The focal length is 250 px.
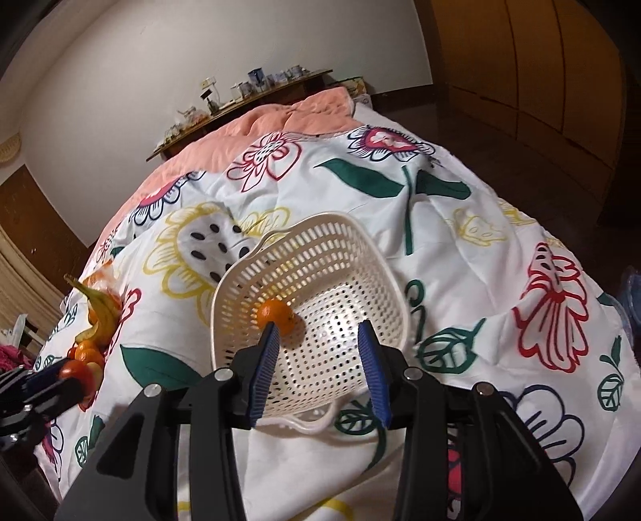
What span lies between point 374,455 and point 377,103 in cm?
318.3

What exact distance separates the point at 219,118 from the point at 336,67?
140.7cm

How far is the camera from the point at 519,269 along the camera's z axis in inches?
8.07

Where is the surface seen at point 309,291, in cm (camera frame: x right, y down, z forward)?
(-1.0, 2.9, 27.2)

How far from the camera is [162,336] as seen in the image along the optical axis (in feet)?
0.576

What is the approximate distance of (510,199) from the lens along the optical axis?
1.004 meters

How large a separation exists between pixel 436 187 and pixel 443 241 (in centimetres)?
13.1

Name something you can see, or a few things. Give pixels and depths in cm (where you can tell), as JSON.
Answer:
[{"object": "tomato", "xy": [74, 371]}, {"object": "basket", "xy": [308, 422], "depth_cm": 13.8}, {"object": "orange", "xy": [275, 316]}]

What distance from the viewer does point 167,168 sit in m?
0.877

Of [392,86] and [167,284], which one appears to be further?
[392,86]

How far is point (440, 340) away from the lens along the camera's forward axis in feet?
0.496

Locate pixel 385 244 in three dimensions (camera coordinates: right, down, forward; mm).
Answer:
(71, -22, 252)

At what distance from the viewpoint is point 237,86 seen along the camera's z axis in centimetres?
179.3

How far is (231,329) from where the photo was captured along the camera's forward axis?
231mm

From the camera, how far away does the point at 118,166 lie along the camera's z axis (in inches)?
84.72

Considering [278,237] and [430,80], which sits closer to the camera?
[278,237]

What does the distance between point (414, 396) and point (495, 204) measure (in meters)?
0.361

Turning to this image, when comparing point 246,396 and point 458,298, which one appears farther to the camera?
point 458,298
